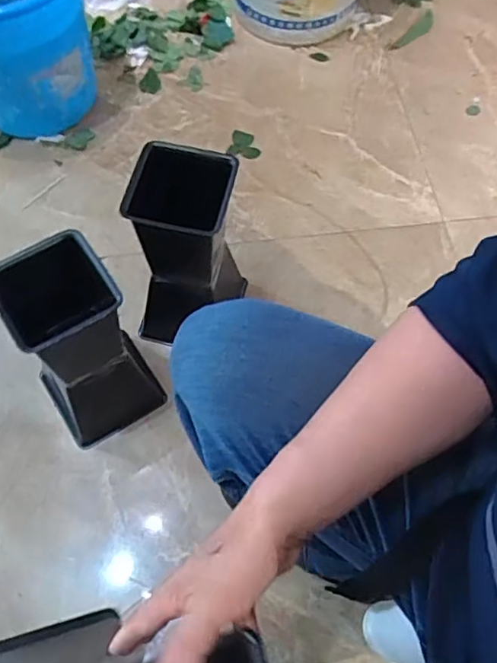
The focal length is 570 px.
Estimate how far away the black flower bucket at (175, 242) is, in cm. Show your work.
Edge pixels: (157, 141), (170, 345)
Real size ≈ 28.5 cm
Apparent size = √((170 - 157)² + (345 - 141)²) = 204 px
Depth = focal length · real size / apparent size = 570 · 28.5 / 204 = 79.6 cm
